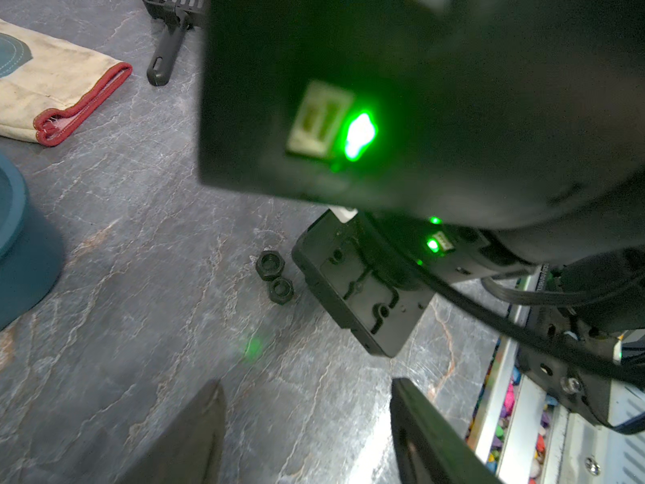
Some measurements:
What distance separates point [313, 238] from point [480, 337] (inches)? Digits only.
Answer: 7.9
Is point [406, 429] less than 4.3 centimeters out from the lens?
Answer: No.
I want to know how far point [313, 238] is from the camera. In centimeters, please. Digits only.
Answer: 11.7
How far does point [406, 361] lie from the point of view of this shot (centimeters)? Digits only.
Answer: 21.6
